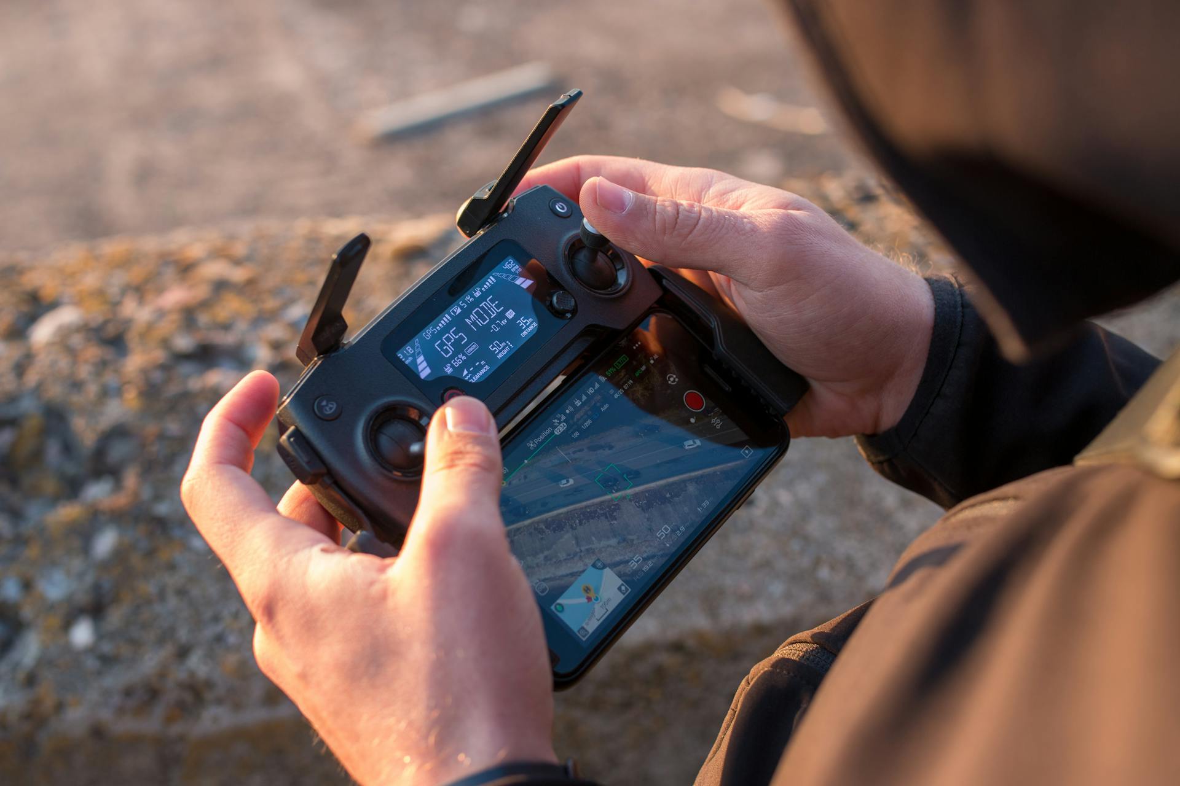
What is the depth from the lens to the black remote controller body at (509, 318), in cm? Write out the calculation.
Edges: (327, 506), (674, 271)
Real size parallel to the image plane ≈ 14.7 cm
Apparent size = √((674 − 327)² + (506 − 271)²) = 419 px
Focal length ≈ 1740 px
Distance from the camera = focal length × real size / apparent size = 1740 × 14.7 / 419 = 61.0 cm
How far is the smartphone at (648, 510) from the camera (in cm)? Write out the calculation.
Edges: (785, 428), (552, 667)
Real size parallel to the image plane ≈ 11.7 cm
Apparent size = √((785 − 552)² + (667 − 428)²) = 334 px
Distance from the camera = focal length × real size / apparent size = 1740 × 11.7 / 334 = 61.0 cm
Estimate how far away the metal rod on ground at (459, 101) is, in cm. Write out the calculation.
Edges: (358, 132), (556, 74)
Real size parallel to the image plane ≈ 21.4 cm
Apparent size = √((556 − 358)² + (132 − 74)²) = 206 px
Distance from the camera = focal length × real size / apparent size = 1740 × 21.4 / 206 = 180.8 cm
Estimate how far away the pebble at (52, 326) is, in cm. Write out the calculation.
Edges: (28, 339), (81, 309)
Real size parallel to the image plane ≈ 2.7 cm
Apparent size = √((81 − 28)² + (339 − 309)²) = 61 px
Distance from the camera = focal length × real size / apparent size = 1740 × 2.7 / 61 = 77.0 cm
